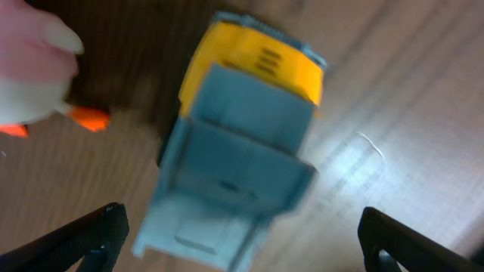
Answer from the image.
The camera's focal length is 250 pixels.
jaw tip to the truck @ (238,143) distance (millimeters) ... 36
